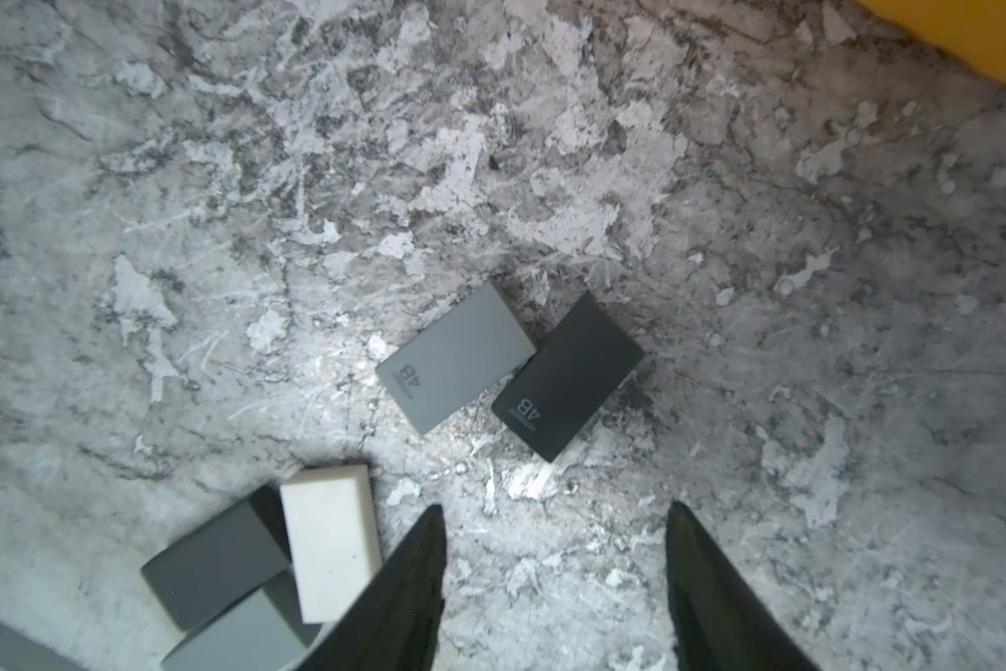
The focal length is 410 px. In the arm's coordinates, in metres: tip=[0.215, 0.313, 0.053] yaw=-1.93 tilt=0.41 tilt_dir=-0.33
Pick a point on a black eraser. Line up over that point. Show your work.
Black eraser: pixel (567, 380)
Where the gripper would land: (562, 454)
Gap right in the image: about 0.002 m
Gap up in the image: about 0.026 m
Image right, in the arm's axes = (cos(yaw), sin(yaw)) = (cos(-1.93), sin(-1.93)) = (-0.352, -0.936)
Image up, in the arm's axes = (-sin(yaw), cos(yaw)) = (0.936, -0.352)
Move = gap right * image right + gap up * image up = 0.002 * (-0.352, -0.936) + 0.026 * (0.936, -0.352) = (0.024, -0.011) m
Goal = tip + move = (0.215, 0.313) + (0.024, -0.011) = (0.239, 0.302) m
Distance to move = sqrt(0.024^2 + (-0.011)^2) = 0.026 m
Already lined up (within 0.02 m)? 0.026 >= 0.02, so no
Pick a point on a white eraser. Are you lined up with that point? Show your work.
White eraser: pixel (332, 538)
Where the gripper would land: (562, 454)
Gap right in the image: about -0.074 m
Gap up in the image: about -0.024 m
Image right, in the arm's axes = (cos(yaw), sin(yaw)) = (cos(-1.93), sin(-1.93)) = (-0.352, -0.936)
Image up, in the arm's axes = (-sin(yaw), cos(yaw)) = (0.936, -0.352)
Move = gap right * image right + gap up * image up = -0.074 * (-0.352, -0.936) + (-0.024) * (0.936, -0.352) = (0.004, 0.078) m
Goal = tip + move = (0.215, 0.313) + (0.004, 0.078) = (0.219, 0.391) m
Distance to move = sqrt(0.004^2 + 0.078^2) = 0.078 m
Lined up (within 0.02 m)? 0.078 >= 0.02, so no
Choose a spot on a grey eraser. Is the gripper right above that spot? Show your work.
Grey eraser: pixel (455, 358)
Where the gripper would land: (562, 454)
Gap right in the image: about -0.033 m
Gap up in the image: about 0.032 m
Image right, in the arm's axes = (cos(yaw), sin(yaw)) = (cos(-1.93), sin(-1.93)) = (-0.352, -0.936)
Image up, in the arm's axes = (-sin(yaw), cos(yaw)) = (0.936, -0.352)
Move = gap right * image right + gap up * image up = -0.033 * (-0.352, -0.936) + 0.032 * (0.936, -0.352) = (0.042, 0.020) m
Goal = tip + move = (0.215, 0.313) + (0.042, 0.020) = (0.257, 0.333) m
Distance to move = sqrt(0.042^2 + 0.020^2) = 0.047 m
Lined up (within 0.02 m)? 0.047 >= 0.02, so no
